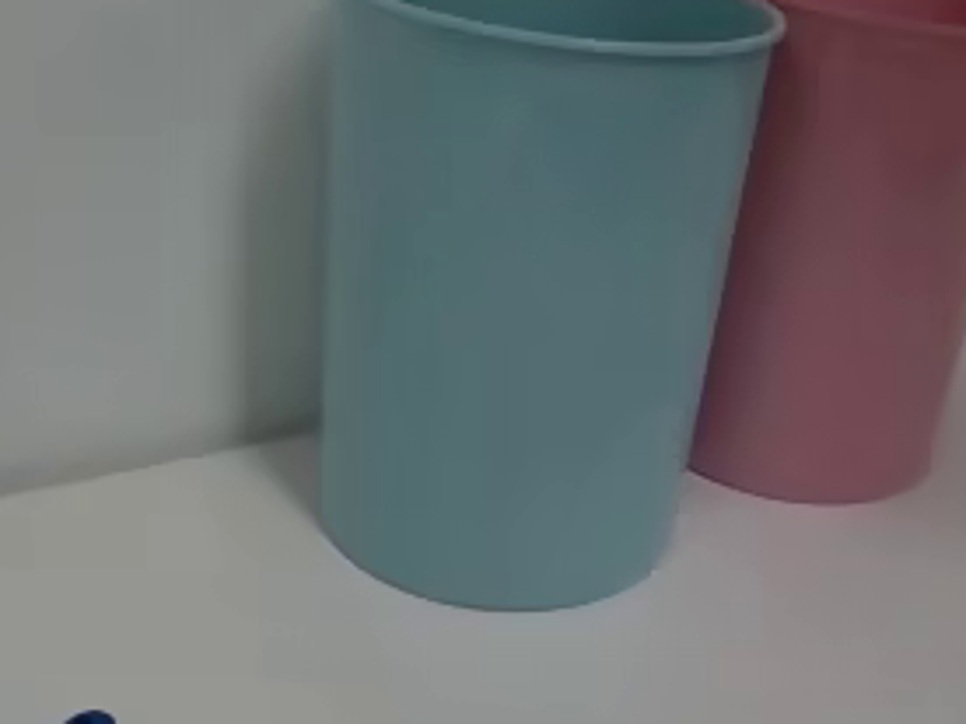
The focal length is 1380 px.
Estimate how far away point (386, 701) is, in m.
0.444
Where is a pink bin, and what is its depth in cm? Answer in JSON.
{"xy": [887, 141], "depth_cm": 52.7}
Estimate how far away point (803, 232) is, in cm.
54.6
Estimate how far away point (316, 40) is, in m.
0.541
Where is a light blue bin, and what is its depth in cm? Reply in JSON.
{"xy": [530, 218], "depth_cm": 43.6}
